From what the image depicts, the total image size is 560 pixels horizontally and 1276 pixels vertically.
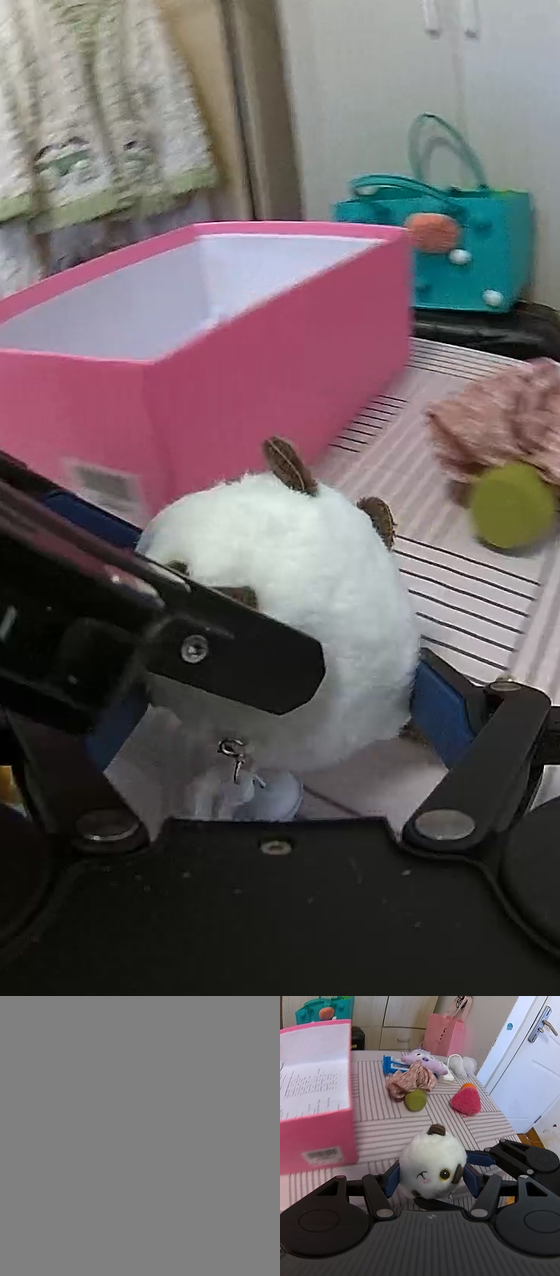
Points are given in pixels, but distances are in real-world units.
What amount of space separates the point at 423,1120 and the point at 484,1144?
0.13m

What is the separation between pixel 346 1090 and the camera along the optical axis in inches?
11.16

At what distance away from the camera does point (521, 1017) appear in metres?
0.42

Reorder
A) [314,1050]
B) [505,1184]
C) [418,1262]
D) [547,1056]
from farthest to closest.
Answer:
[547,1056] > [314,1050] > [505,1184] > [418,1262]

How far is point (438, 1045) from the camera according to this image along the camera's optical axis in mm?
798

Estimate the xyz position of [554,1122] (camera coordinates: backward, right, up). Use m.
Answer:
(-1.080, 1.211, 0.106)

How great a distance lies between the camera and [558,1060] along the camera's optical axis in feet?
2.06

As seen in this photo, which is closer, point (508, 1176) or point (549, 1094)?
point (508, 1176)

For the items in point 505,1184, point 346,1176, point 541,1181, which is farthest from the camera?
point 346,1176

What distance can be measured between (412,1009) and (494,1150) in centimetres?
110.4

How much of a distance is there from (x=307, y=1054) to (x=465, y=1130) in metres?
0.40

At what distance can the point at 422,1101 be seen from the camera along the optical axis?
28.7cm

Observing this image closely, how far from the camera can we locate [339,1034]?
0.28 metres

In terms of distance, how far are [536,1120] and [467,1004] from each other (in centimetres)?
120.0

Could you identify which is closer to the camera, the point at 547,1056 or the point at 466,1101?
the point at 466,1101

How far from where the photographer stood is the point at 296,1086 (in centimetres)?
25.3

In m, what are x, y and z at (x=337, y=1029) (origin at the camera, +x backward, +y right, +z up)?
(-0.263, -0.187, 0.232)

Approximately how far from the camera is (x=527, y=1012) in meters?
0.40

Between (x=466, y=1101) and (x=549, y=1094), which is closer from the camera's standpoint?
(x=466, y=1101)

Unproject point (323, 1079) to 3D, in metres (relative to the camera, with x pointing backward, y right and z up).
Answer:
(-0.284, -0.208, 0.116)

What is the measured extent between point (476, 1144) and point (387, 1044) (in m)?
1.06

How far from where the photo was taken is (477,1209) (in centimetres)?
6.1

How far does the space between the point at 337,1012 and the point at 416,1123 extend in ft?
2.51
